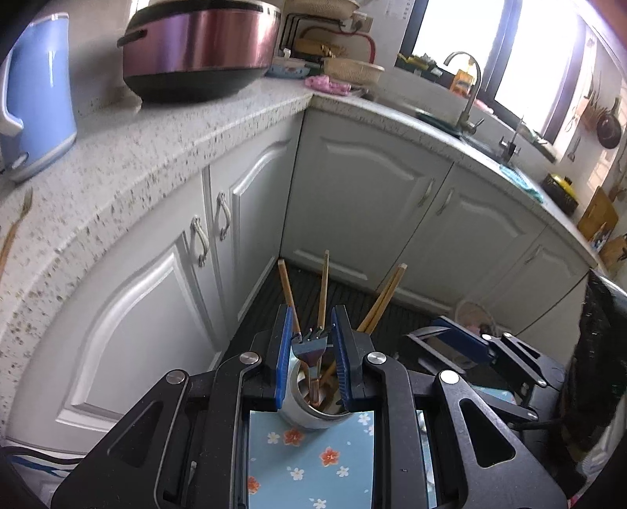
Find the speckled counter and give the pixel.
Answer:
[156, 132]
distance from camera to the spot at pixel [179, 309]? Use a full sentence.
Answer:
The photo places the spot at pixel [179, 309] at a depth of 366 millimeters.
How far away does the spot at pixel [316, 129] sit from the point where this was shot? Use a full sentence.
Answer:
The distance between the lens and the spot at pixel [316, 129] is 638 millimeters.
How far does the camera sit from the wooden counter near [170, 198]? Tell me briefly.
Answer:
There isn't a wooden counter in this view.
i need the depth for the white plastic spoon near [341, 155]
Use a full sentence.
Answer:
I don't see the white plastic spoon anywhere in the frame.
